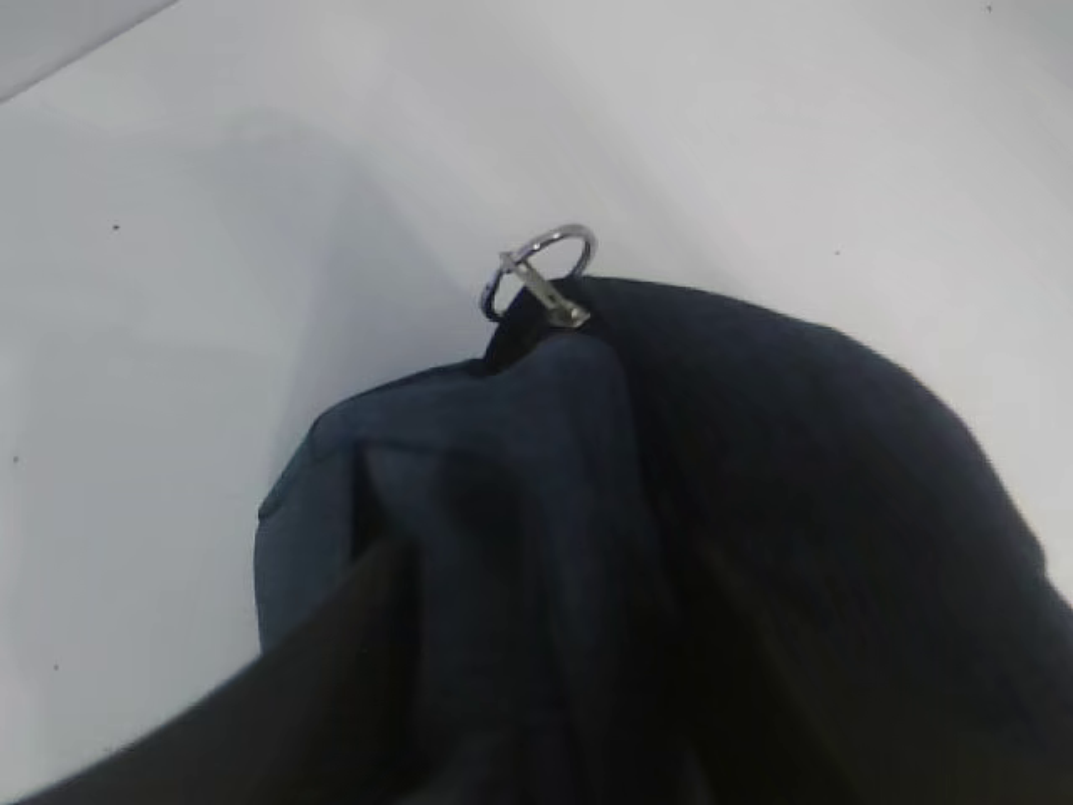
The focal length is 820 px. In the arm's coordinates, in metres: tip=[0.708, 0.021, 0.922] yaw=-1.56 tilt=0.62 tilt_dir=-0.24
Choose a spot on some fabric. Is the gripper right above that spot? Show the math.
Fabric: pixel (676, 552)
Going straight down, the gripper lands at: (465, 578)
Offset right in the picture ≈ 0.014 m
Offset up in the picture ≈ 0.006 m
Picture right, in the arm's axes = (cos(yaw), sin(yaw)) = (cos(-1.56), sin(-1.56)) = (0.011, -1.000)
Picture up, in the arm's axes = (-sin(yaw), cos(yaw)) = (1.000, 0.011)
Move = offset right × picture right + offset up × picture up = 0.014 × (0.011, -1.000) + 0.006 × (1.000, 0.011) = (0.006, -0.014) m
Goal = tip + move = (0.708, 0.021) + (0.006, -0.014) = (0.714, 0.007) m
Length of the move = √(0.006² + (-0.014)²) = 0.015 m
Lined up (within 0.02 m)? 0.015 < 0.02, so yes
